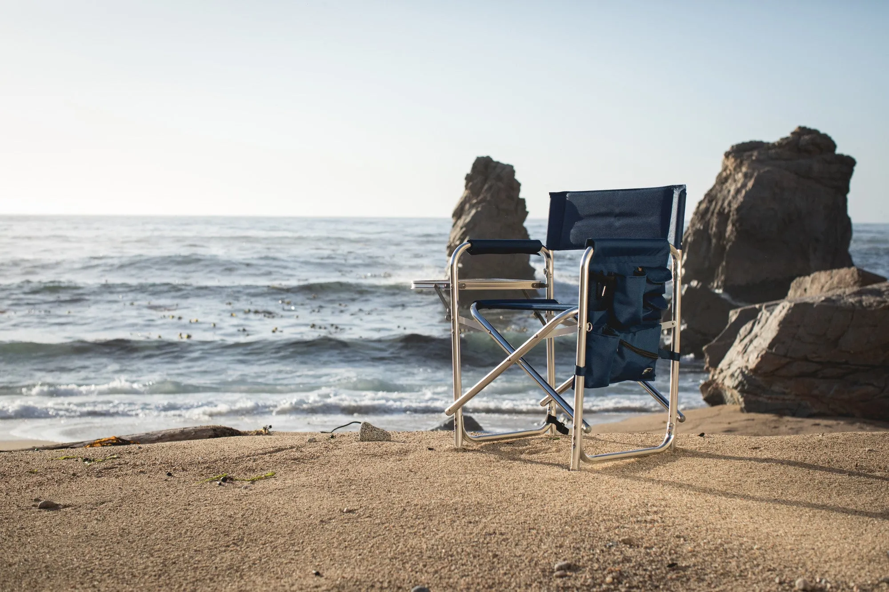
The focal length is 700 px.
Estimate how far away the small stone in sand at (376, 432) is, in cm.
398.2
